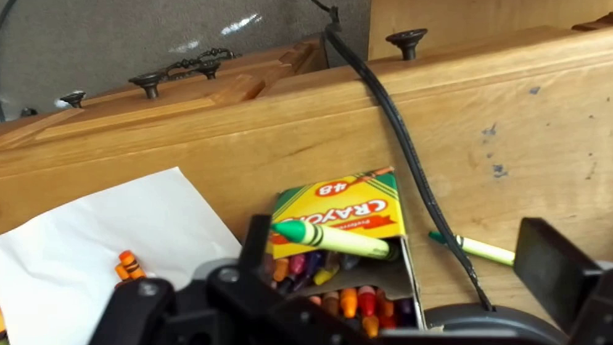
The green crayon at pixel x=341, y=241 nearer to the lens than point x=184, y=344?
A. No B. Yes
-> A.
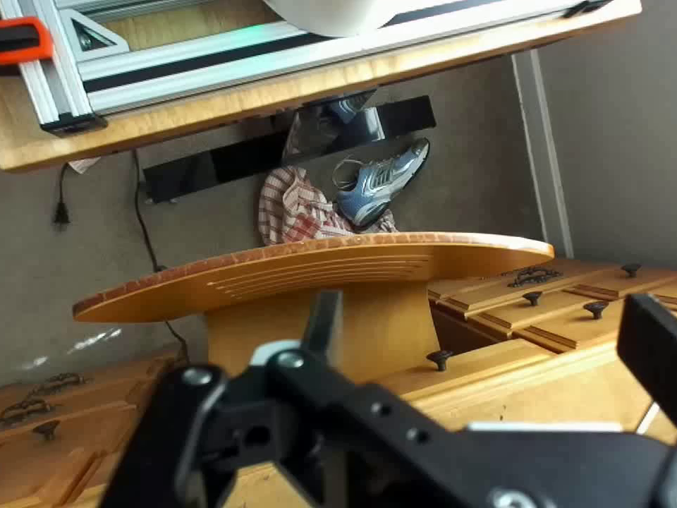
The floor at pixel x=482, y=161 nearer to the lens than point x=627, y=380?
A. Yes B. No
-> B.
